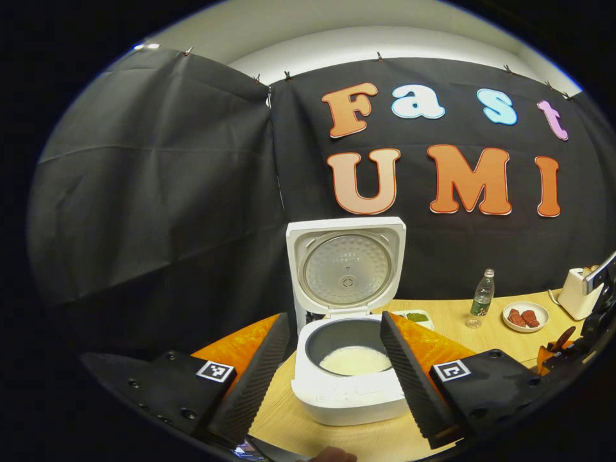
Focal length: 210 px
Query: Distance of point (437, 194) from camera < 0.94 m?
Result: yes
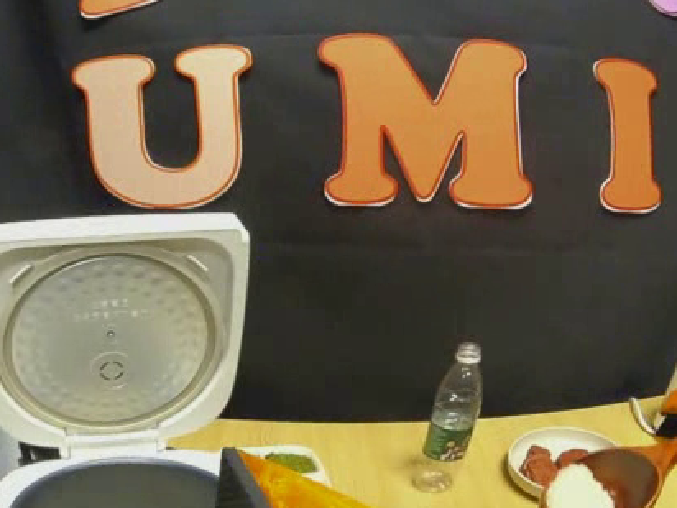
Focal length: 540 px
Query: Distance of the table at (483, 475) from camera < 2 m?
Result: yes
